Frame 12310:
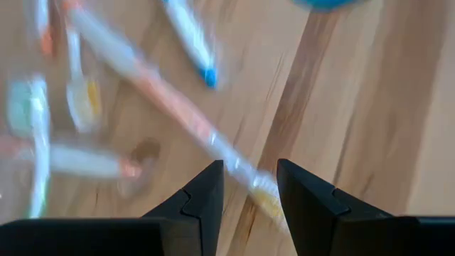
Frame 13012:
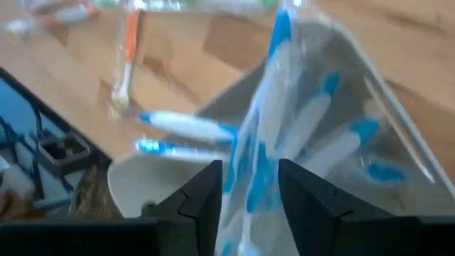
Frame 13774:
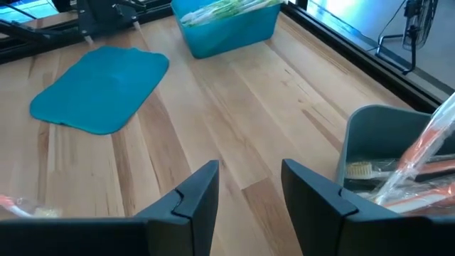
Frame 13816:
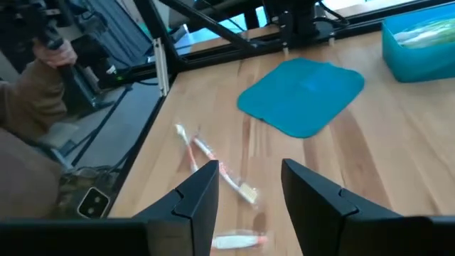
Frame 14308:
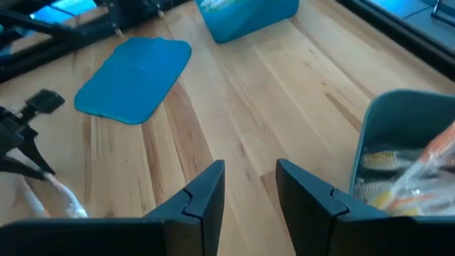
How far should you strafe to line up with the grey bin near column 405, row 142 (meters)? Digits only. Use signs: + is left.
-0.176
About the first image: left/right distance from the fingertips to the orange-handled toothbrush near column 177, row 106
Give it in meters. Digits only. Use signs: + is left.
0.044
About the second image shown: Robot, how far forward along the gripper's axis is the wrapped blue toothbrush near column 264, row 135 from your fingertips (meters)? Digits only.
0.032
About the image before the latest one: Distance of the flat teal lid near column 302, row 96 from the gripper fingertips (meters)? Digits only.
0.359
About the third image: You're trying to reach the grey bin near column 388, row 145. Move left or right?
right
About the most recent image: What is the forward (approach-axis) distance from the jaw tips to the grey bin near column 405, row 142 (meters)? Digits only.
0.130
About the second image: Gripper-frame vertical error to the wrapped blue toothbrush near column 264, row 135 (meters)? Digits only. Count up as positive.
0.003
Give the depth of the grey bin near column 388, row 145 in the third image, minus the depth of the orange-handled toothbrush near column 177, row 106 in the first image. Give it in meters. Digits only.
0.112
